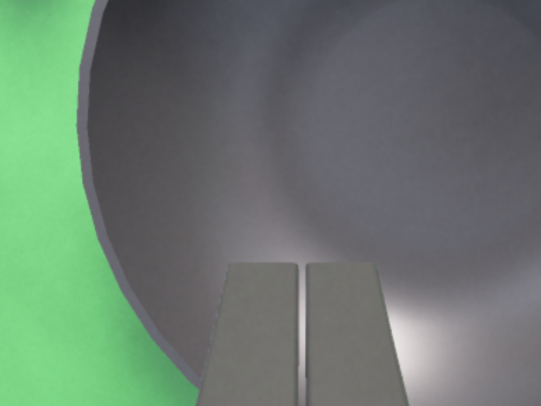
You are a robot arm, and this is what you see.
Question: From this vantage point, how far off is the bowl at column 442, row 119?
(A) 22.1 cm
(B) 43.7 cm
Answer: A

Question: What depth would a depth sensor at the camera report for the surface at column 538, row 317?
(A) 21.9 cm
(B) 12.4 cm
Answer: A

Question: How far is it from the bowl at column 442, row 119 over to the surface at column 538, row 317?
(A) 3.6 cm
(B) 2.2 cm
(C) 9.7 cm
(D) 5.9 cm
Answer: D

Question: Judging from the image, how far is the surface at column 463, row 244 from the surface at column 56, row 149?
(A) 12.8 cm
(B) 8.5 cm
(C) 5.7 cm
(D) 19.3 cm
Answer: A

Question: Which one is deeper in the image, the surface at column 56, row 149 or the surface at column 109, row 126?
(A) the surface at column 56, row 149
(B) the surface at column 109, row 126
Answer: A

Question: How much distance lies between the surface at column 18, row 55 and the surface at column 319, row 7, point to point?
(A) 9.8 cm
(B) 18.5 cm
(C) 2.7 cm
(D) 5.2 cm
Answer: A

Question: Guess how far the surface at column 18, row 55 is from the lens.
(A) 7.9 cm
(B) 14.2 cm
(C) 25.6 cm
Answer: C

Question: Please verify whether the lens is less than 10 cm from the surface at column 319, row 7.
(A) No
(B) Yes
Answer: A

